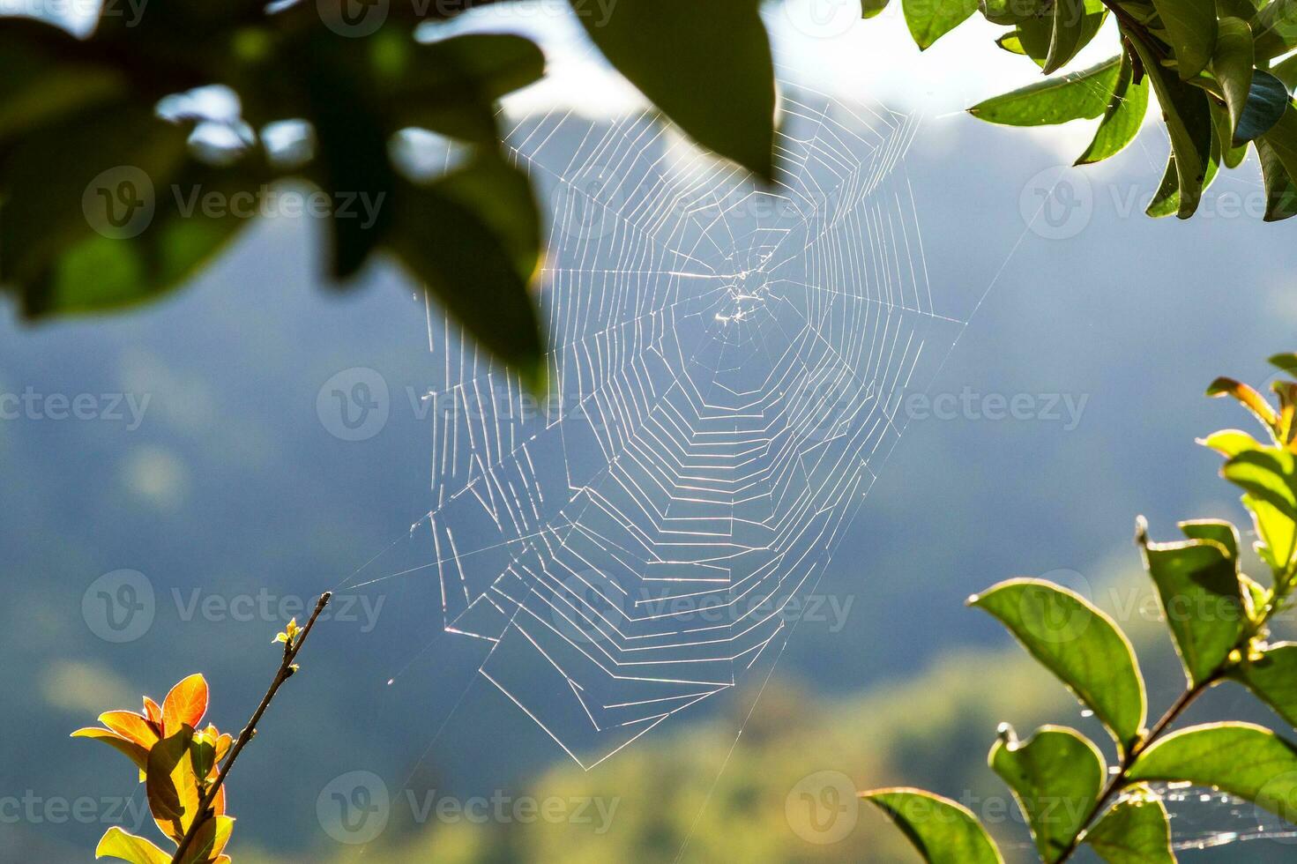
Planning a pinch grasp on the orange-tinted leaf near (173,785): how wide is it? 0.014 meters
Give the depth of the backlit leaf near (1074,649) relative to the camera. 0.286 meters
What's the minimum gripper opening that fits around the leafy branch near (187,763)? 0.044 meters
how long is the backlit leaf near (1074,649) 0.048 meters
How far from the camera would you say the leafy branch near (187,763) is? 0.305 meters
